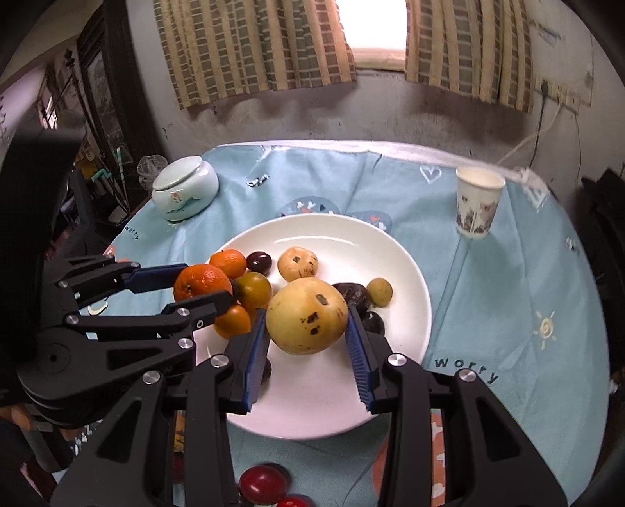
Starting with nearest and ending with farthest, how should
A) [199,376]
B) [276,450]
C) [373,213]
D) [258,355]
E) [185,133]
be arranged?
[199,376] < [258,355] < [276,450] < [373,213] < [185,133]

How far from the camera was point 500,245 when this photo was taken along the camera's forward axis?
252mm

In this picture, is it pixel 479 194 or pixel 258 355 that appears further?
pixel 479 194

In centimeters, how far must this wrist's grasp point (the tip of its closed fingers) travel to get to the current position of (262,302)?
11.8

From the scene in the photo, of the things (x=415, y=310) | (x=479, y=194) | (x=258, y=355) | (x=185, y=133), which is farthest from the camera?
(x=185, y=133)

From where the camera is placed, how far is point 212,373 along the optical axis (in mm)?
65

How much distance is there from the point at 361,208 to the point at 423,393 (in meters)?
0.31

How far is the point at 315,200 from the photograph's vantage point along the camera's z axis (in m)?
0.37

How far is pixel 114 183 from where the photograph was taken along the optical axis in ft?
4.40

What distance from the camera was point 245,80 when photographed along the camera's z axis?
73.9 centimetres

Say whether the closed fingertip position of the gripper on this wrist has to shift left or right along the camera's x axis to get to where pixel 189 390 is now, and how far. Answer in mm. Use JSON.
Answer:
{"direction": "left", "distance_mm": 36}

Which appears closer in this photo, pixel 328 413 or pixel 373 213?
pixel 328 413

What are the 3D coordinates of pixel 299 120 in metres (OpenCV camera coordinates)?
(-0.045, -0.588, 0.937)

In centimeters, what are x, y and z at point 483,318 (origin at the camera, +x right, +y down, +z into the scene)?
(18.5, 6.9, 20.1)

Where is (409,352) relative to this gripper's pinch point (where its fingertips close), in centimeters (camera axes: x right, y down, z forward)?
(8.5, 4.8, 5.3)

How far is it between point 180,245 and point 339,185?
0.28m

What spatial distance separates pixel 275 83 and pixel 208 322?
0.84 metres

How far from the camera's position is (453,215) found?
304 millimetres

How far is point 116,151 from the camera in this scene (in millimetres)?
1141

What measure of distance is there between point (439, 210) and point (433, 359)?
219mm

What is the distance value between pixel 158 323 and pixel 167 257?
29.3cm

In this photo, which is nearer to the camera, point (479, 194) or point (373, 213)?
point (479, 194)

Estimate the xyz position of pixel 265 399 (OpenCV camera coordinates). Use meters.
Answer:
(-0.040, 0.132, 0.188)

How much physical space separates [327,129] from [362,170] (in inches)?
25.76

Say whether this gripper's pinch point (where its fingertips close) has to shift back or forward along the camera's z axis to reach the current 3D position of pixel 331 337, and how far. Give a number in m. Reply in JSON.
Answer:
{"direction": "back", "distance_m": 0.033}

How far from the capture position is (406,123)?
2.569 ft

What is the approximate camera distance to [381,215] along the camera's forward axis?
0.33m
